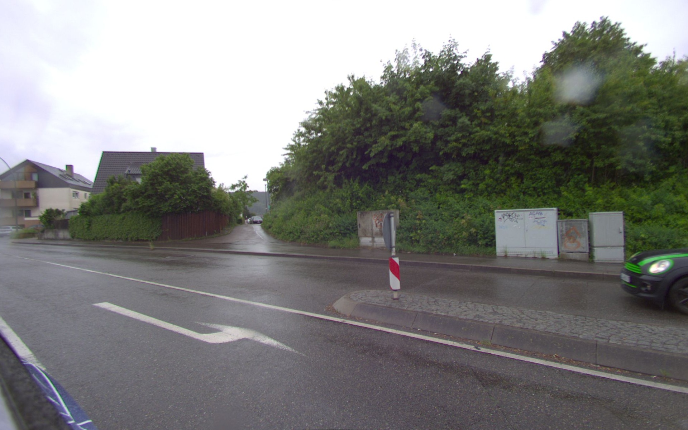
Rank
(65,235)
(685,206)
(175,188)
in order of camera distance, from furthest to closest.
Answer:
(65,235) → (175,188) → (685,206)

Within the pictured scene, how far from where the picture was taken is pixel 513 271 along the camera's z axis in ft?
31.1

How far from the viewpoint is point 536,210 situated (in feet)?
37.5

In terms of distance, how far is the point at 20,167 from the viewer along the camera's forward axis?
179ft

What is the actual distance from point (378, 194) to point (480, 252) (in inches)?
261

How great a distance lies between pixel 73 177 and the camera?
2537 inches

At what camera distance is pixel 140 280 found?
9323mm

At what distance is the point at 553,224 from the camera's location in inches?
438

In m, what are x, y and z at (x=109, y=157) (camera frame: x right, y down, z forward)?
(-24.70, -5.87, 38.49)

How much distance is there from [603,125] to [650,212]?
3.43 m

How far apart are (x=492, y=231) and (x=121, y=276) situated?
1186 cm

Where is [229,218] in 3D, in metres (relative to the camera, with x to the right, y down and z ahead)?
(-10.66, 0.47, 34.99)

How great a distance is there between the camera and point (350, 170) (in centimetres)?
1970

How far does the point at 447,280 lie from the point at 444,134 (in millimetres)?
6313

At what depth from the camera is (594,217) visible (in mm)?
12051

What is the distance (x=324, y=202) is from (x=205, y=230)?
953cm

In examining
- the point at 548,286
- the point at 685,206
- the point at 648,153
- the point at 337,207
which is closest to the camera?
the point at 548,286

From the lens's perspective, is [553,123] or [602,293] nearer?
[602,293]

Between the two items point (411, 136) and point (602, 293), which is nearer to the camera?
point (602, 293)

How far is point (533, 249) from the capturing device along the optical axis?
11.5 meters

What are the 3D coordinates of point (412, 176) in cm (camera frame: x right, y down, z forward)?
(348, -170, 1671)

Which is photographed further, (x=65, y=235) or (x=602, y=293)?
(x=65, y=235)

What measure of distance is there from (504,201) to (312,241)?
8.67 metres
